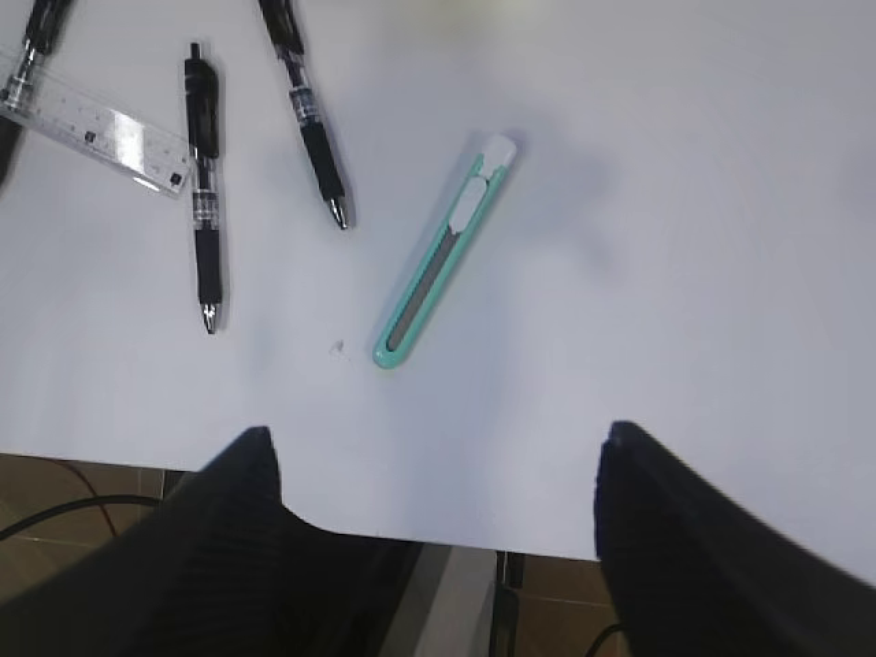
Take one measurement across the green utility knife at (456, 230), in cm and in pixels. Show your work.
Physical size ≈ 12.8 cm
Edge pixels: (383, 367), (507, 137)
Apparent size = sqrt((507 - 383)^2 + (367 - 137)^2) = 261 px
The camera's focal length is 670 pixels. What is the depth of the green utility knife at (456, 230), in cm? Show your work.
Distance = focal length * physical size / apparent size = 670 * 12.8 / 261 = 32.9 cm
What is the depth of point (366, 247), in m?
0.344
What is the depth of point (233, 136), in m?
0.352
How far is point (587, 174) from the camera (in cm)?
32.7
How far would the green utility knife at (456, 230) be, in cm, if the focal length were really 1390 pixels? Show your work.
Distance = focal length * physical size / apparent size = 1390 * 12.8 / 261 = 68.2 cm
